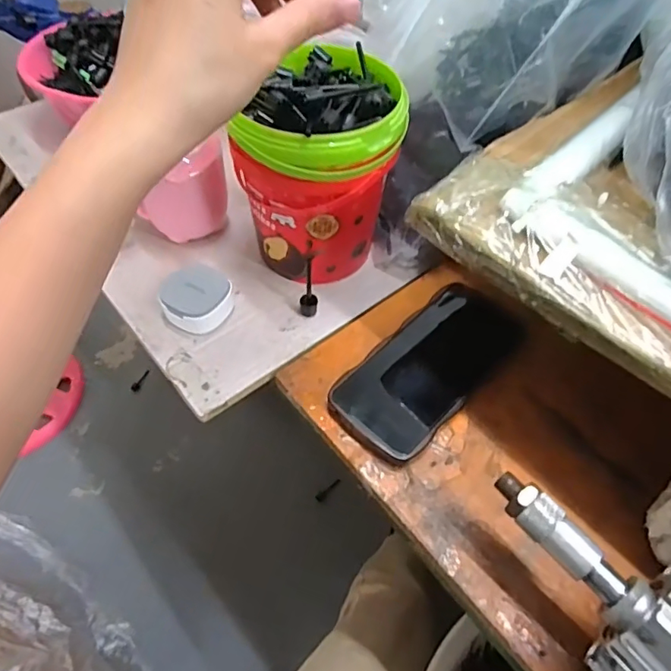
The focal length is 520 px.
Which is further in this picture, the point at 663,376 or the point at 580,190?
the point at 580,190

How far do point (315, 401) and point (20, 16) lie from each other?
0.621 meters

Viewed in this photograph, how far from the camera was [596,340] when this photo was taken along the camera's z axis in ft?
0.929

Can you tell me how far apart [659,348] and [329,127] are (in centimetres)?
23.5

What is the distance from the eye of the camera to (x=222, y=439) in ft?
3.677

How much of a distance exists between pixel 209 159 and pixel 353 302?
0.174 metres

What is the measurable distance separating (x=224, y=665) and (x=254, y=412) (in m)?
0.472

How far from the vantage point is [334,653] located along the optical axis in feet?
1.683

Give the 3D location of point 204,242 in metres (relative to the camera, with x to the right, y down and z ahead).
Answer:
(-0.126, -0.090, 0.497)

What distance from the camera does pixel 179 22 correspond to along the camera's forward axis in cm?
21.0

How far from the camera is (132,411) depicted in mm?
1159

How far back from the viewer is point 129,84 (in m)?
0.224

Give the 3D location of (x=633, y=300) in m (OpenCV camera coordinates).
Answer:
(0.158, -0.018, 0.274)

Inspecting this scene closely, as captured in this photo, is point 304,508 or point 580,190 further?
point 304,508

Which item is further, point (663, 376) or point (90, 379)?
point (90, 379)

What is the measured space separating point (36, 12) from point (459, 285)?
2.060ft

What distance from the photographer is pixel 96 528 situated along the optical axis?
102.0 cm

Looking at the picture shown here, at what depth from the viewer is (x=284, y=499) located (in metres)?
1.074

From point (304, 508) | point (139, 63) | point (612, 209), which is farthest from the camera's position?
point (304, 508)

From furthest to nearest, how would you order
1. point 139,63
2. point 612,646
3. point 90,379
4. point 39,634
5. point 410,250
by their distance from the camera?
point 90,379 > point 39,634 > point 410,250 > point 612,646 > point 139,63

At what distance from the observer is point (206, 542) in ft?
3.425

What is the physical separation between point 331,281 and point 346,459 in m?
0.173

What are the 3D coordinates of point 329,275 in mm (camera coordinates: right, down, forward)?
(-6, -55, 472)
